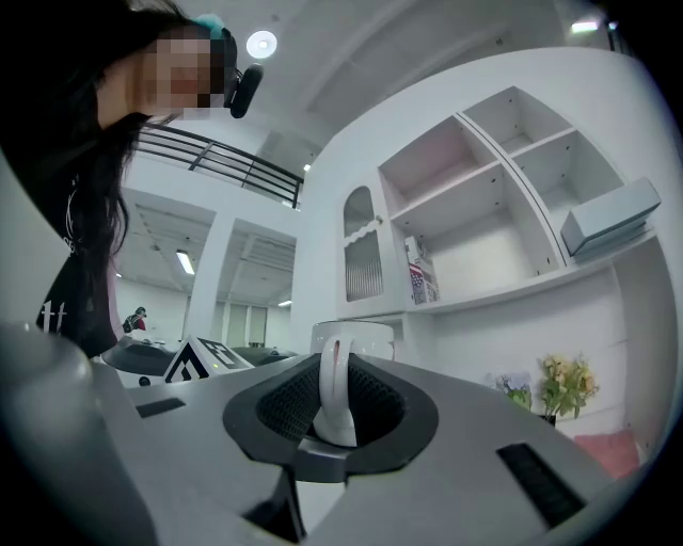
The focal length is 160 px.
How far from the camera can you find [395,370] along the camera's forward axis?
7.9cm

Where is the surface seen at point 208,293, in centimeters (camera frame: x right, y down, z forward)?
(-121.5, 20.6, 123.6)

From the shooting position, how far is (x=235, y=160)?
199.1cm

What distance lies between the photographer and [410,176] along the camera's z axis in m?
0.69

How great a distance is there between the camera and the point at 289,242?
2155mm

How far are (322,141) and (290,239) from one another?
2.49 meters

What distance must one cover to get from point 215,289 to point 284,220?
120.8 cm

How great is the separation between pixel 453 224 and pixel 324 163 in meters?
2.08

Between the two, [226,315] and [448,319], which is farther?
[226,315]

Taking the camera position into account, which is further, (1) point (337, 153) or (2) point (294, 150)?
(2) point (294, 150)

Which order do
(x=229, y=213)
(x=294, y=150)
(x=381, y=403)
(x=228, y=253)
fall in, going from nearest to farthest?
(x=381, y=403) < (x=229, y=213) < (x=228, y=253) < (x=294, y=150)

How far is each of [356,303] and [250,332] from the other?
7.60 metres

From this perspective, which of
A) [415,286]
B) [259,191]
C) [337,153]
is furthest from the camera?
[259,191]

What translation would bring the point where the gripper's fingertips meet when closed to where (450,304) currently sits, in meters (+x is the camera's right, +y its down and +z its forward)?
(0.280, 0.029, 0.245)

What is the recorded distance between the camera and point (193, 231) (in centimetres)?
206.6

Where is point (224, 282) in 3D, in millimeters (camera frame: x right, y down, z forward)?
(-3256, 299, 3956)

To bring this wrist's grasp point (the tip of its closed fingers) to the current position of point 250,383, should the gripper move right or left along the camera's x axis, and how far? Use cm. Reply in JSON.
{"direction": "left", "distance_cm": 3.6}

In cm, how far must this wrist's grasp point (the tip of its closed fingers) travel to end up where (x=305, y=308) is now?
145.0

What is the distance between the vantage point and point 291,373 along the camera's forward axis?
0.08 meters

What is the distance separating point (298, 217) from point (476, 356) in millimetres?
2335

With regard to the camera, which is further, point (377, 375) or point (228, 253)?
point (228, 253)

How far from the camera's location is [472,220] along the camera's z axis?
1.686ft

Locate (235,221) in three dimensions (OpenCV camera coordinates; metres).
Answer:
(-1.245, -0.593, 1.665)

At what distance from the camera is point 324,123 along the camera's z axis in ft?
8.33

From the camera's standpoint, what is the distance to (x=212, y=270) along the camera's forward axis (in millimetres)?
1318

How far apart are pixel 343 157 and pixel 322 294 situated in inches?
59.82

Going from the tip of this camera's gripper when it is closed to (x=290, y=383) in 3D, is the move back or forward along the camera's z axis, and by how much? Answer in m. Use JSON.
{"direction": "back", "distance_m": 0.035}
